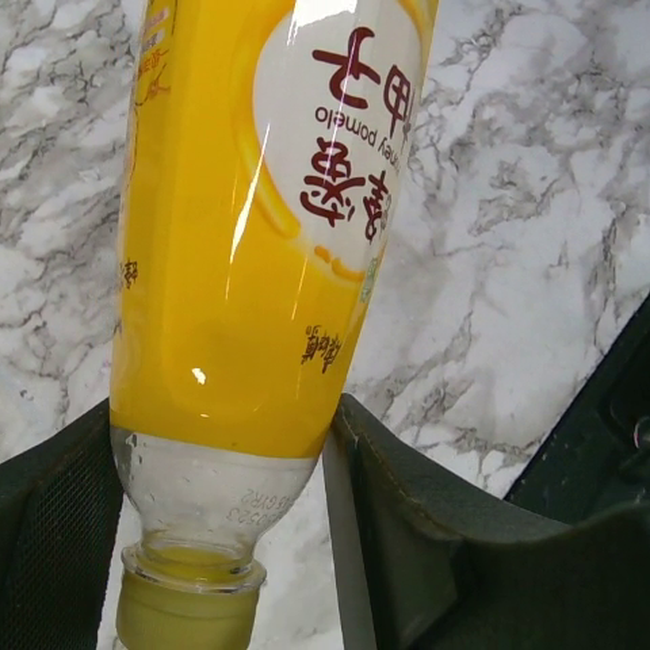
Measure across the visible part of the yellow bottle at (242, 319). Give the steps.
True size ≈ 4.8 cm
Edge pixels: (119, 302), (358, 335)
Apparent size = √((358 − 119)² + (335 − 302)²) = 241 px
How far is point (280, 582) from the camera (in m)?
0.275
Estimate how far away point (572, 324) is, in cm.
36.6
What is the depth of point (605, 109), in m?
0.427
